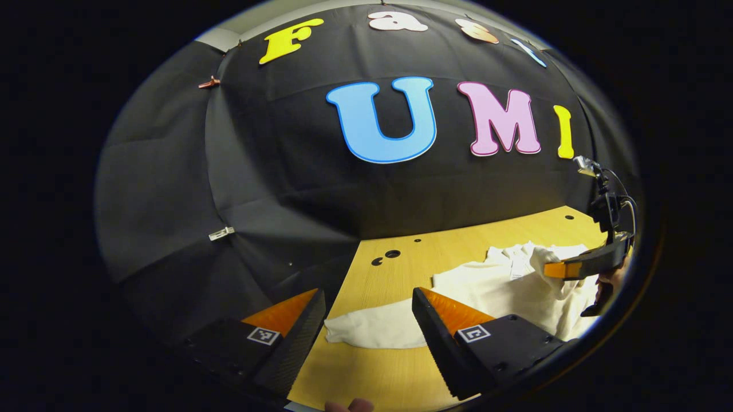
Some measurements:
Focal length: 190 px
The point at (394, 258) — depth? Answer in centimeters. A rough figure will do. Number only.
56
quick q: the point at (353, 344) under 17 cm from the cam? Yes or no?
no
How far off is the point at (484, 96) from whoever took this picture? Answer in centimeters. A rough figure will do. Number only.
39
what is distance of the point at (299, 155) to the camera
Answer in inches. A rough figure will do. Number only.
22
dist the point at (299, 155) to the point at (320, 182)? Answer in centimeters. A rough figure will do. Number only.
13
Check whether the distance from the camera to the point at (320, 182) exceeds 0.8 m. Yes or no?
no
